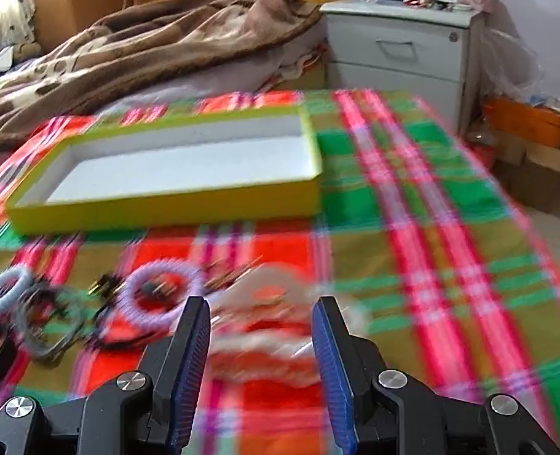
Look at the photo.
- closest between the spot at pixel column 4, row 175 and the spot at pixel column 497, row 363: The spot at pixel column 497, row 363
- depth to the spot at pixel column 434, row 190: 29.9 centimetres
- measured distance the spot at pixel column 434, row 190 to the spot at pixel column 4, row 175: 48.6 centimetres
- the spot at pixel column 431, row 91 depth value: 86.1 centimetres
- the spot at pixel column 339, row 174/the spot at pixel column 4, row 153 farther from lens: The spot at pixel column 4, row 153
- depth to the spot at pixel column 37, row 350: 18.6 centimetres
- Euclidean distance the spot at pixel column 4, row 153 to the spot at pixel column 37, row 350: 51.3 centimetres
- the spot at pixel column 497, row 363 / the spot at pixel column 431, row 91 distance: 84.7 centimetres
